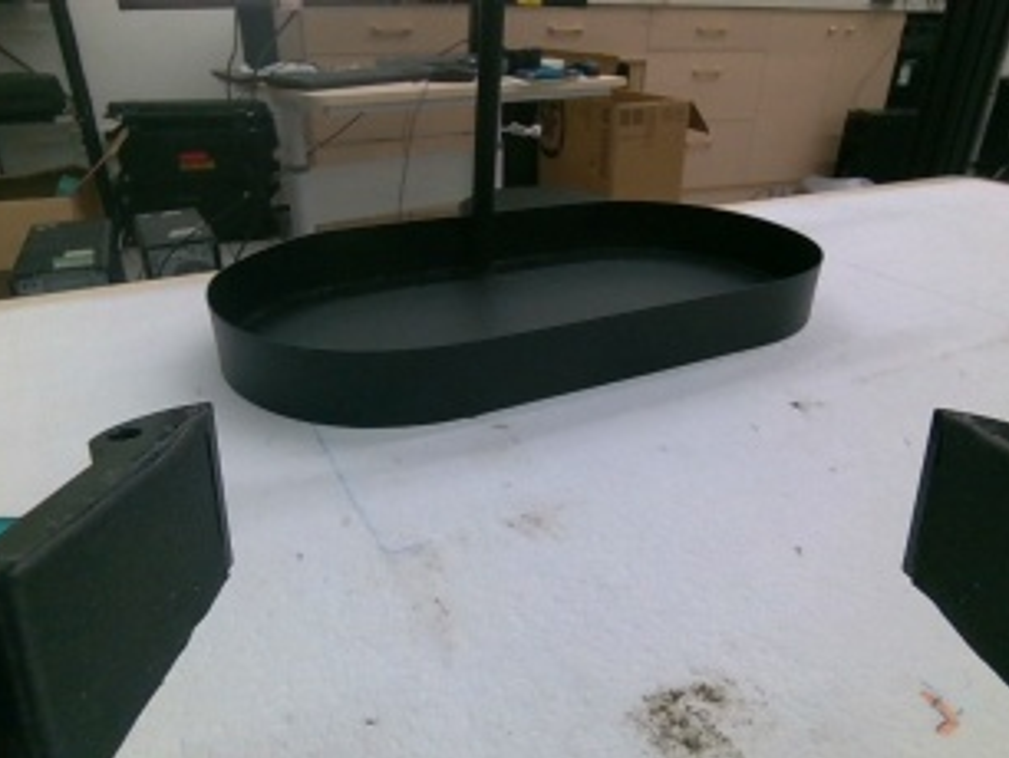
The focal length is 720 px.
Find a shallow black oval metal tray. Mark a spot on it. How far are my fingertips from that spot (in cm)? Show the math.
Where the fingertips would meet: pixel (556, 442), depth ≈ 11.4 cm
Shallow black oval metal tray: pixel (440, 321), depth ≈ 34.5 cm
Forward = object depth - fingertip depth = 34.5 - 11.4 = 23.1 cm
Right of the fingertips ≈ -3.6 cm
Down from the fingertips ≈ -4.3 cm
Distance = √(forward² + right² + down²) = √(23.1² + (-3.6)² + (-4.3)²) = 23.8 cm
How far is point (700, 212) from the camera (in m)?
0.426
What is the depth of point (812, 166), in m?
3.257
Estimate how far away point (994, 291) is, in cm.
39.0
